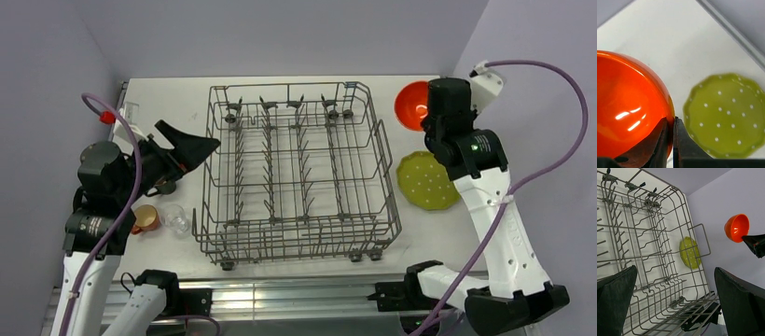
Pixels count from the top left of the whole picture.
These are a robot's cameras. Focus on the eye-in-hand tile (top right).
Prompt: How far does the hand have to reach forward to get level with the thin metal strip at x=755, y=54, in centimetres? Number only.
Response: 31.9

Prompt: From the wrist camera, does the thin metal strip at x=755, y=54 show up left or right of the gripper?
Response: right

